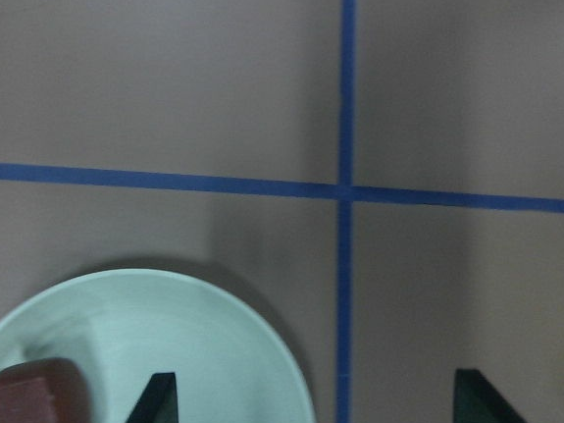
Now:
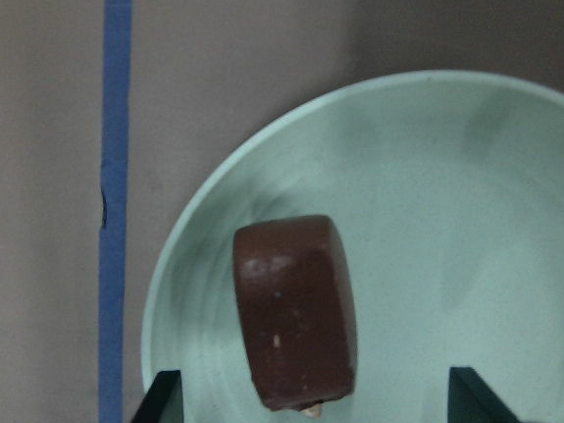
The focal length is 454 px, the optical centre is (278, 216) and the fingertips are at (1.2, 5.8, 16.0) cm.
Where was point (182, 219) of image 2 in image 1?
out of view
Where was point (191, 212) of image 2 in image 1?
out of view
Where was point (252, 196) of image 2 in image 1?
[24, 346]
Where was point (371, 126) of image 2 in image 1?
[102, 299]
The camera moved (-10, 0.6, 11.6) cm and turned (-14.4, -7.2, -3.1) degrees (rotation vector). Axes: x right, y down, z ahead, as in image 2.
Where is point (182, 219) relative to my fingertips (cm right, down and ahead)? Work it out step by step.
In image 1: out of view, so can't triangulate
Estimated depth ≈ 14.8 cm
Right of the camera = (x - centre x) · depth / focal length = (182 - 278) · 14.8 / 454 = -3.1 cm
Down from the camera = (y - centre y) · depth / focal length = (219 - 216) · 14.8 / 454 = 0.1 cm
From the fingertips = (right, down, depth) - fingertips = (-3.1, 0.1, 14.8) - (1.2, 5.8, 16.0) = (-4.3, -5.7, -1.2) cm
Between the fingers? no
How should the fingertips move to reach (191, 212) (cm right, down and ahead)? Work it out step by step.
In image 1: out of view, so can't triangulate
Estimated depth ≈ 14.8 cm
Right of the camera = (x - centre x) · depth / focal length = (191 - 278) · 14.8 / 454 = -2.8 cm
Down from the camera = (y - centre y) · depth / focal length = (212 - 216) · 14.8 / 454 = -0.1 cm
From the fingertips = (right, down, depth) - fingertips = (-2.8, -0.1, 14.8) - (1.2, 5.8, 16.0) = (-4.0, -5.9, -1.2) cm
Between the fingers? no
